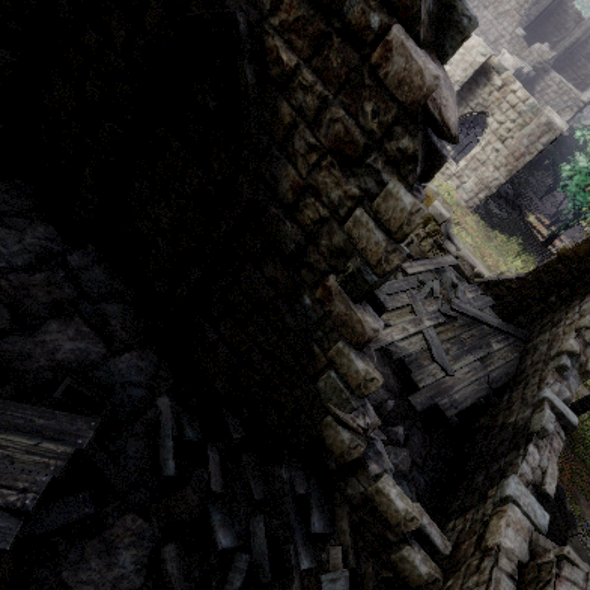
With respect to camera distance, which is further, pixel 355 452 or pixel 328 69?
pixel 355 452

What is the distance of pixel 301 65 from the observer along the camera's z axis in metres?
4.47

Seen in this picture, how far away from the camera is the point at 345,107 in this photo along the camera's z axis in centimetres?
439

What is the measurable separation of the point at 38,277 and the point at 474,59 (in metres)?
22.6

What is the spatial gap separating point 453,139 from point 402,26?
1023 millimetres

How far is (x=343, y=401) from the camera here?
5.59 m

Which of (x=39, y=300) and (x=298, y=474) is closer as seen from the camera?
(x=298, y=474)

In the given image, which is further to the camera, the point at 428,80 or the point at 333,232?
the point at 333,232

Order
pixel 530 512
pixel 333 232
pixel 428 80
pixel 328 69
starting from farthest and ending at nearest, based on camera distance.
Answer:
1. pixel 530 512
2. pixel 333 232
3. pixel 328 69
4. pixel 428 80

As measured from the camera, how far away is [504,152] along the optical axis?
75.1 ft

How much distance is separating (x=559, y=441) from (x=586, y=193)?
92.0 ft

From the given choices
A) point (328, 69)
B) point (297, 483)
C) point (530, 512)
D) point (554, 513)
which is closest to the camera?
point (328, 69)

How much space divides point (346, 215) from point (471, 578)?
4304mm

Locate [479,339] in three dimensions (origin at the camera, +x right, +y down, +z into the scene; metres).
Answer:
(4.64, 1.11, 11.55)

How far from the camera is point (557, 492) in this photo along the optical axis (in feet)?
36.9

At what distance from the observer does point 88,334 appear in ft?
22.2

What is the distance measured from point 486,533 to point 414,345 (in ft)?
17.1

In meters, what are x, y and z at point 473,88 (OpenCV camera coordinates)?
(8.99, -10.37, 23.04)

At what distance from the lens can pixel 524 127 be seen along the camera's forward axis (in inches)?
879

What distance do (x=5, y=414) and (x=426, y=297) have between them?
9.33m

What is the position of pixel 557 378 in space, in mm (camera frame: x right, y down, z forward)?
(5464, 1731, 9379)

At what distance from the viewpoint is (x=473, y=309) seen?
39.6 feet

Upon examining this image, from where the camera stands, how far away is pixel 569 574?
487 cm
